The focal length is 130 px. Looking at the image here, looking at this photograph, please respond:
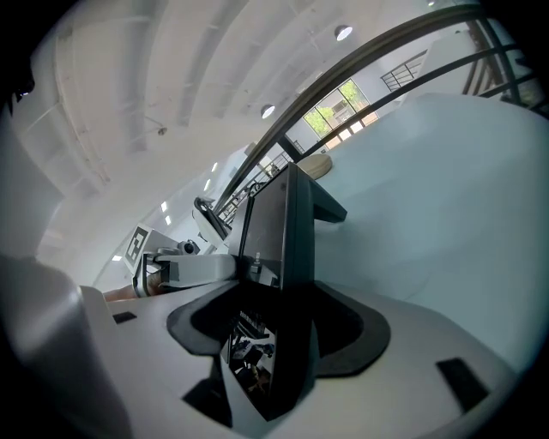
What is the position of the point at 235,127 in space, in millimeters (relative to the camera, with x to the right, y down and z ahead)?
(-1597, -3636, 4423)

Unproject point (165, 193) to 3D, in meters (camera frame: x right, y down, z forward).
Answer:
(-2.767, -0.637, 2.676)

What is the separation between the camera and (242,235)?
4.76 inches

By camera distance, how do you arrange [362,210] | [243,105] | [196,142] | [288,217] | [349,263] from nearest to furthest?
1. [288,217]
2. [349,263]
3. [362,210]
4. [196,142]
5. [243,105]

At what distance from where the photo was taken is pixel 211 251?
1363 millimetres

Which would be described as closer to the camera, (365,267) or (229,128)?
(365,267)

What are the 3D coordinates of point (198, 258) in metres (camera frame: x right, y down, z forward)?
(-0.072, 0.038, 0.109)

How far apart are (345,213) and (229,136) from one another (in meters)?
5.373

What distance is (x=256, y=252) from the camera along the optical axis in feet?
0.339

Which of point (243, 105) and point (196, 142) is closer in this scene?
point (196, 142)

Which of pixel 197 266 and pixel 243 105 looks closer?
pixel 197 266

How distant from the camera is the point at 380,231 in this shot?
114mm

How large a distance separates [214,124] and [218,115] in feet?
1.455

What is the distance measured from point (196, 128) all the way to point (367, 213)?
5100 millimetres

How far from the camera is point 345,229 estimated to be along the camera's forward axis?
15.6 centimetres

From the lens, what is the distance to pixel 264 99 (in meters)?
4.297

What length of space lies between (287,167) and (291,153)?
675 millimetres

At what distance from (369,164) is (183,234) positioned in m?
7.529

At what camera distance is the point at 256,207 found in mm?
119

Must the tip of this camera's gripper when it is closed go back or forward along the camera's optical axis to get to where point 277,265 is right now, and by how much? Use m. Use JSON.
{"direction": "back", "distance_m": 0.024}

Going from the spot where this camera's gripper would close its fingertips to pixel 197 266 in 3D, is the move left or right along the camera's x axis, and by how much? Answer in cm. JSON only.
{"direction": "left", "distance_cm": 6.5}

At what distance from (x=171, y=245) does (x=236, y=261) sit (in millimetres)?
149

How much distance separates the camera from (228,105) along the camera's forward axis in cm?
365.9

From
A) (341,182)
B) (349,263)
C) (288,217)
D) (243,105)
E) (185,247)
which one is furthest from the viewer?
(243,105)

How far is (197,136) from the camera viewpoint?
10.992ft

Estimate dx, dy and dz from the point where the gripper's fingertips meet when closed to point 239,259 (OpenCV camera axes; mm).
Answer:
(-26, -15, 9)

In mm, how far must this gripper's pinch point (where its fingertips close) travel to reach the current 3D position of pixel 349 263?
84
